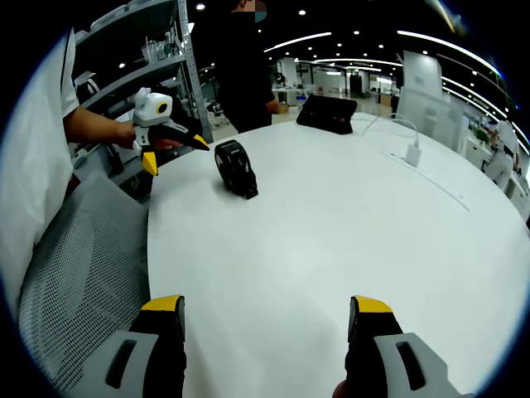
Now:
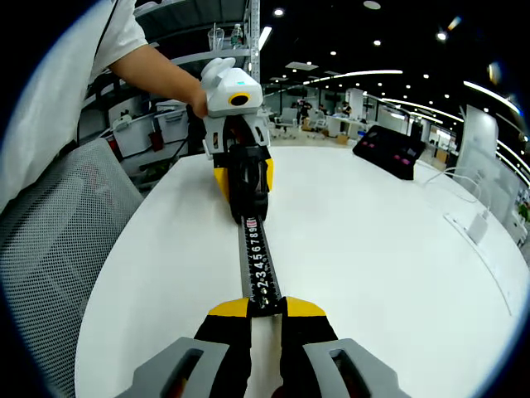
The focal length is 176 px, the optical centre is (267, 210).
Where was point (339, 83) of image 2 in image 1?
[268, 56]
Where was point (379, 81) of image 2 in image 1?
[309, 46]
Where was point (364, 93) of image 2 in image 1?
[296, 60]
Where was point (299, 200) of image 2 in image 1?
[269, 170]
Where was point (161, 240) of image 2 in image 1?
[186, 228]
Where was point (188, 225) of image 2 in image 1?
[200, 211]
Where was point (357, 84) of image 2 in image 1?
[287, 54]
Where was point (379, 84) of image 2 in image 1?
[309, 48]
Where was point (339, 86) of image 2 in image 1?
[269, 59]
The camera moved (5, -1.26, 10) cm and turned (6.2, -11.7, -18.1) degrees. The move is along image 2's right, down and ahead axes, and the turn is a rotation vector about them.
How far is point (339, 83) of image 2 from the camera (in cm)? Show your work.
Match in image 1: (268, 56)
Lens distortion: too large to triangulate
Estimated depth ≈ 430.3 cm
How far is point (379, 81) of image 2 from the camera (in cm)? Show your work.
Match in image 1: (309, 46)
Lens distortion: too large to triangulate
Estimated depth ≈ 354.0 cm
